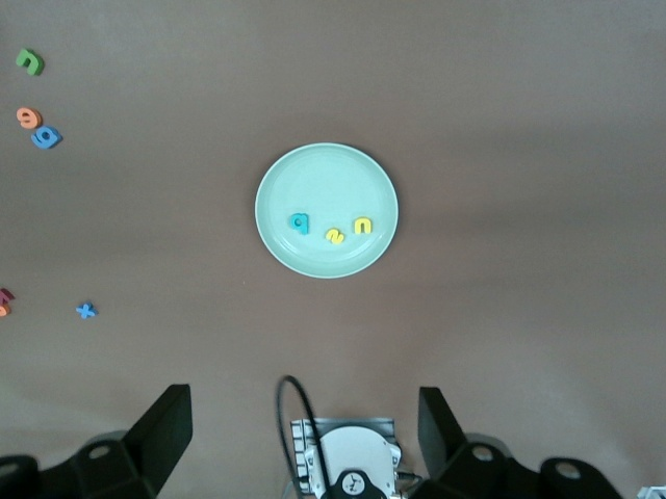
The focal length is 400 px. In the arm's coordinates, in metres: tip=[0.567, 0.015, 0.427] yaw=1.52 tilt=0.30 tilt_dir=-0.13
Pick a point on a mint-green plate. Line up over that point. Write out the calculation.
Mint-green plate: at (329, 182)
Where the gripper would land: (331, 170)
Offset right in the picture ≈ -0.003 m
Offset up in the picture ≈ -0.017 m
Picture right, in the arm's axes = (cos(yaw), sin(yaw)) = (cos(1.52), sin(1.52)) = (0.051, 0.999)
Picture up, in the arm's axes = (-sin(yaw), cos(yaw)) = (-0.999, 0.051)
Move = offset right × picture right + offset up × picture up = -0.003 × (0.051, 0.999) + (-0.017) × (-0.999, 0.051) = (0.017, -0.004) m
Target = tip + move = (0.567, 0.015) + (0.017, -0.004) = (0.584, 0.011) m
Length of the move = √(0.017² + (-0.004)²) = 0.017 m
Lined up before moving (within 0.02 m)? 0.017 < 0.02, so yes
